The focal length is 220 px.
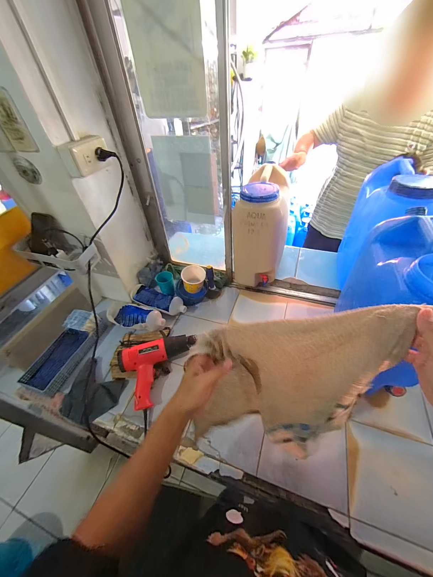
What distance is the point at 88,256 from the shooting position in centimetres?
71.6

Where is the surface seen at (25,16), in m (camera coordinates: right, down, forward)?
(-0.379, -0.538, 0.445)

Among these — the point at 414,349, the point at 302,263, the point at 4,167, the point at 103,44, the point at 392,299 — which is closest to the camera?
the point at 414,349

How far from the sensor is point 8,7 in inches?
16.62

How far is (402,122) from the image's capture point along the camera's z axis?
93.0 cm

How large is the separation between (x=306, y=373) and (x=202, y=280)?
1.851 feet

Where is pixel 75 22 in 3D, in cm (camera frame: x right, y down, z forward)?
(-33.6, -63.6, 53.7)

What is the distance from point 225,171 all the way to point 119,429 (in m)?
0.819

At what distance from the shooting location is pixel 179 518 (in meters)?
1.088

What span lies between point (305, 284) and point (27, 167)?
997 mm

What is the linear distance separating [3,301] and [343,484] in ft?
3.722

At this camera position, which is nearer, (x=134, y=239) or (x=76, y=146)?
(x=76, y=146)

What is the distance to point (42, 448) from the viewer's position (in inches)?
53.60

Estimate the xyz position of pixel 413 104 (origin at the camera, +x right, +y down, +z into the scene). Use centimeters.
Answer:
(78.1, -72.9, 89.2)

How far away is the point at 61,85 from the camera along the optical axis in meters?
0.535

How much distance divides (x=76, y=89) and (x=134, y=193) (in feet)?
1.026

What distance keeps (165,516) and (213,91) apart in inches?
67.78

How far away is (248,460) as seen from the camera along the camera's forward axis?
563mm

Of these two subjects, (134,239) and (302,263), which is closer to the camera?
(134,239)

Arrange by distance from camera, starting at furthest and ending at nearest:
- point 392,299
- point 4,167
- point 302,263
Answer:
point 302,263, point 4,167, point 392,299

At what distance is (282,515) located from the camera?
488mm

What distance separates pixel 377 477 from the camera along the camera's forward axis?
522mm

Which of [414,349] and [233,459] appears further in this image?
[233,459]
